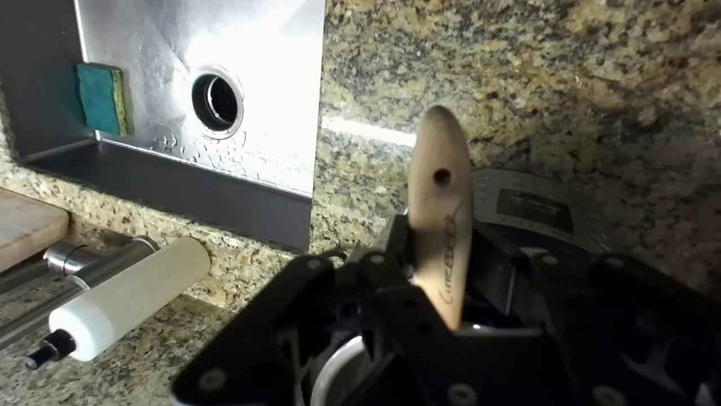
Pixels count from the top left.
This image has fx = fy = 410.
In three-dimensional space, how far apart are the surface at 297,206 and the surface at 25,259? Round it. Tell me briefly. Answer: Around 0.38 metres, point to point.
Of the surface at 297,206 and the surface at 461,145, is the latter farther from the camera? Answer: no
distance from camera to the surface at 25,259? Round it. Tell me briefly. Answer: Close to 0.57 metres.
